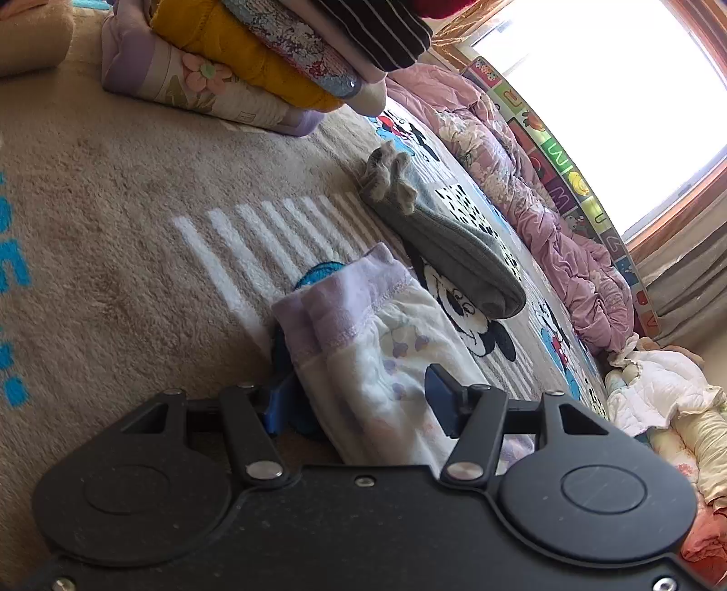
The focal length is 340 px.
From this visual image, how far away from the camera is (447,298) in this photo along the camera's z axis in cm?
32.2

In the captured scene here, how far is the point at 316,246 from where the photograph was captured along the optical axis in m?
0.215

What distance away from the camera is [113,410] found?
3.21 inches

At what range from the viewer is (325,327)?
5.03 inches

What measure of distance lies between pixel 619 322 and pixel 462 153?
37.40 inches

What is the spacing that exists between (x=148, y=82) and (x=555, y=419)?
0.264 metres

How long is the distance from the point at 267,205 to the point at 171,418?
15.5cm

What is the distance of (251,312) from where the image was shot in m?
0.148

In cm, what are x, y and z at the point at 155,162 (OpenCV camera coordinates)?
(-11.4, -7.1, 14.9)

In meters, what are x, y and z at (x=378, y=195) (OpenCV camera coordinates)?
(0.011, -0.084, 0.285)

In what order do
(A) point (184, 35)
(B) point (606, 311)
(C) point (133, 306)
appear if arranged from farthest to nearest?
(B) point (606, 311) → (A) point (184, 35) → (C) point (133, 306)

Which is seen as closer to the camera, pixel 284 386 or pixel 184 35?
pixel 284 386

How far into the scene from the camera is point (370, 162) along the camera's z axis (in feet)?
1.088

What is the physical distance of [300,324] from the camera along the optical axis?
131 millimetres

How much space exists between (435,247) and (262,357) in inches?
8.94

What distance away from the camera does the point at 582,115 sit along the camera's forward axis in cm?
122.9

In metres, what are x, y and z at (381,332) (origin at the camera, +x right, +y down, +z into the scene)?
(0.007, 0.017, 0.149)

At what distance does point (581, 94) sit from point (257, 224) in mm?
1757

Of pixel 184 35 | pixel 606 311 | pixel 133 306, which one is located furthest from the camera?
pixel 606 311

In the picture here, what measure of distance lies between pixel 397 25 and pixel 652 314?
74.27 inches

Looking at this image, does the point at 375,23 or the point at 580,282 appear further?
the point at 580,282

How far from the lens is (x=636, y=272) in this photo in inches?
50.67
